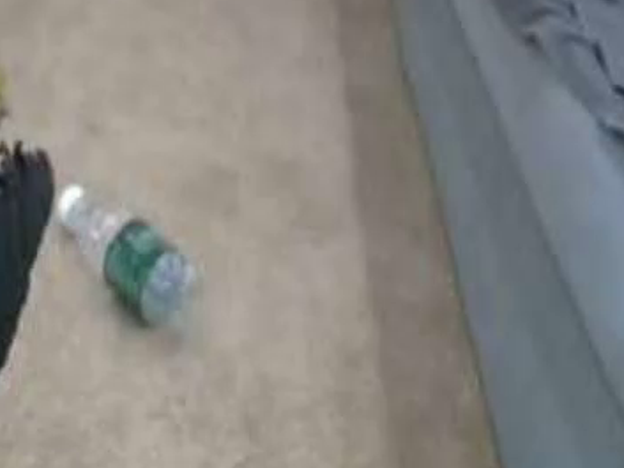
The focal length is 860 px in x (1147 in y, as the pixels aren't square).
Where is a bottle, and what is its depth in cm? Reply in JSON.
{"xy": [149, 274], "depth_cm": 81.4}
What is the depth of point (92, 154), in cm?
103.5
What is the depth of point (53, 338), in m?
0.792
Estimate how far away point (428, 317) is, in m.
1.011
